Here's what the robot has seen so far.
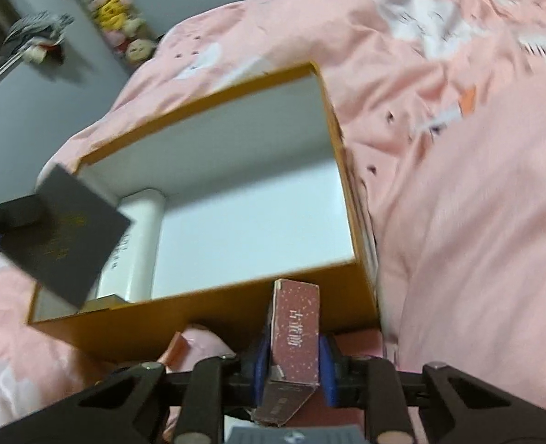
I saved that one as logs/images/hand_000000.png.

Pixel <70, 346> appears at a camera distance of thirty centimetres.
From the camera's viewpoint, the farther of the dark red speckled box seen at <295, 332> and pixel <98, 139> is pixel <98, 139>.
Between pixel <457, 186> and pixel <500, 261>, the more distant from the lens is pixel <457, 186>.
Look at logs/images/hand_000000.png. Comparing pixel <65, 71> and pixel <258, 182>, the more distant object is pixel <65, 71>.
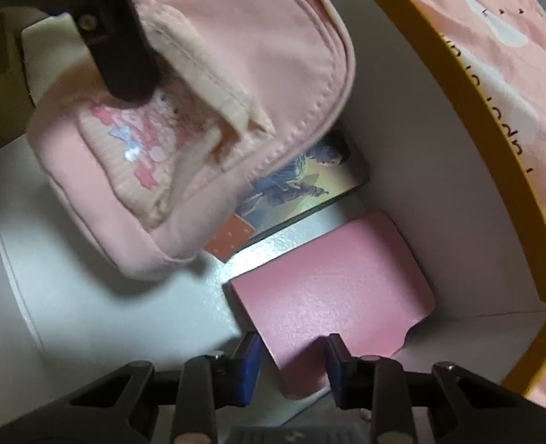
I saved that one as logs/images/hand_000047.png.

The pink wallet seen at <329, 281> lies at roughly seventeen centimetres from the camera.
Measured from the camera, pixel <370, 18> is fourteen centimetres away.
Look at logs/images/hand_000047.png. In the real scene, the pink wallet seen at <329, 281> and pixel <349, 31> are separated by thirteen centimetres, point to point.
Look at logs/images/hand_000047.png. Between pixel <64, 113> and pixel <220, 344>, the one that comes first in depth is pixel <64, 113>.
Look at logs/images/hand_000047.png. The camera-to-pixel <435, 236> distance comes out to seventeen centimetres.
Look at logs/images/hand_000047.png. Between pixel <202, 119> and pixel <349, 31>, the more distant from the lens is pixel <349, 31>.
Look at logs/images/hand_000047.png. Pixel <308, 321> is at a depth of sixteen centimetres.
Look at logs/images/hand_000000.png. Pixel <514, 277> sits thirteen centimetres from the camera.
